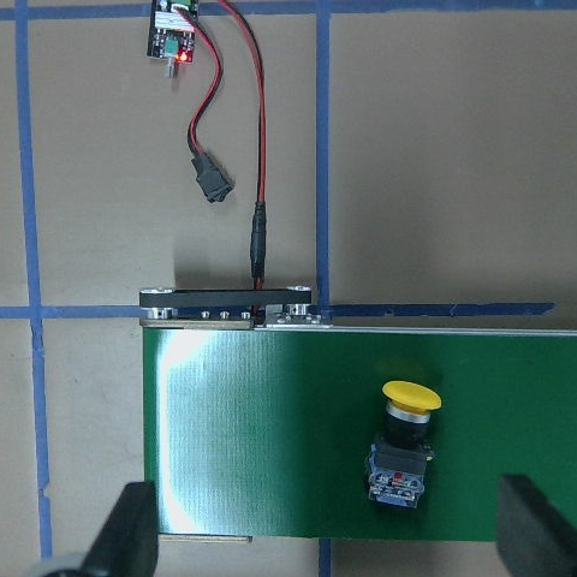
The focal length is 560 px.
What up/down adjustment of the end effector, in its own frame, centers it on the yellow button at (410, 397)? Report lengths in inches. Down by 1.5 in.
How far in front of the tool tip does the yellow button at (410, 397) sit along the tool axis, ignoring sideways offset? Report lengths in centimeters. 21.5 cm.
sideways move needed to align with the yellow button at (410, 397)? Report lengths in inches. Right by 3.0 in.
